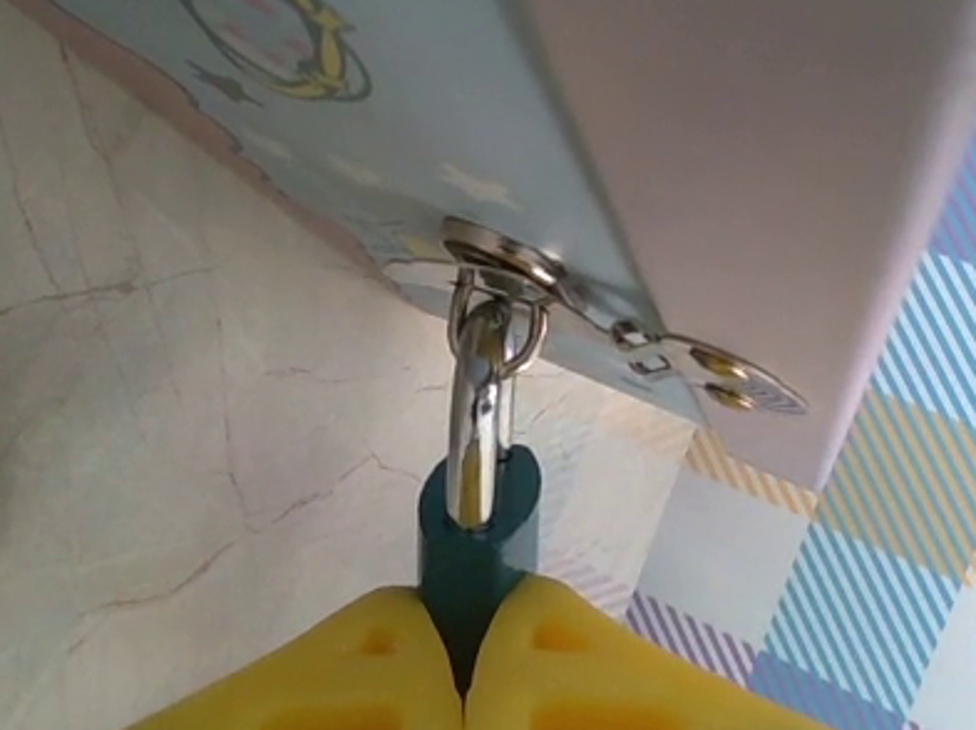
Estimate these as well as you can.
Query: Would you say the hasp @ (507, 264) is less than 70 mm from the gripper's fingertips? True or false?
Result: true
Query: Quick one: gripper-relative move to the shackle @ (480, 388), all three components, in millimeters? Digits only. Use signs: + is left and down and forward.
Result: (-2, -22, 11)
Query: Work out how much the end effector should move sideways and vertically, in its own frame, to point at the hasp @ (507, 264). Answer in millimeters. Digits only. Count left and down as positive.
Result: (-5, -30)
